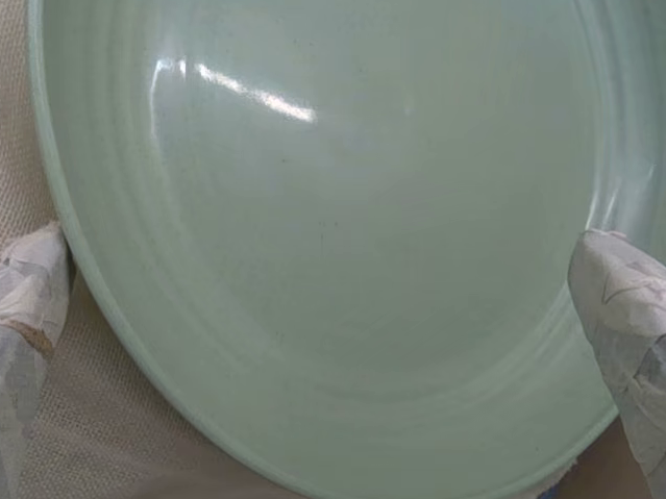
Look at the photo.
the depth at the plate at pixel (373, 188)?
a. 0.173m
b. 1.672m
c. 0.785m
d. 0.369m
a. 0.173m
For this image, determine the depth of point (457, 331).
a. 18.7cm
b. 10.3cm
a. 18.7cm
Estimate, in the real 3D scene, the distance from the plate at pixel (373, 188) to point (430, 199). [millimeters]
18mm.
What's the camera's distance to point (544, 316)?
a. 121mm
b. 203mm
b. 203mm
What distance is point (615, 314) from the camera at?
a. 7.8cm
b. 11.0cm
b. 11.0cm
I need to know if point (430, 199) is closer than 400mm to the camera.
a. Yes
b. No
a. Yes
